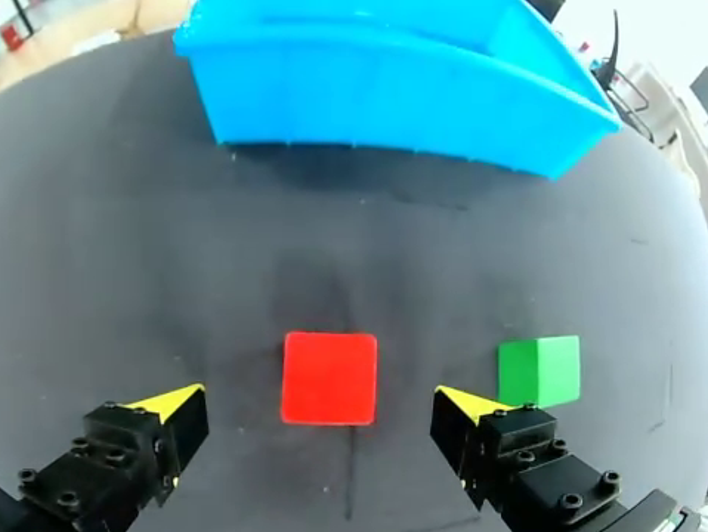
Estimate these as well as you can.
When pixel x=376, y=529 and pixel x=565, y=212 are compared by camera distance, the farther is pixel x=565, y=212.
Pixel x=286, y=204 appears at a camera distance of 14 cm.
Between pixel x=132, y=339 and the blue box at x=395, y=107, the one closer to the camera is pixel x=132, y=339.
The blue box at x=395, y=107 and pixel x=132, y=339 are 16 cm apart.
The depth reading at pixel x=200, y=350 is 11 cm.
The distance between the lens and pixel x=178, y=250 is 13 cm.
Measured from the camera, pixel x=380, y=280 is 14 cm away.
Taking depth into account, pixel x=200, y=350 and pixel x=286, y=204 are 8 cm apart.
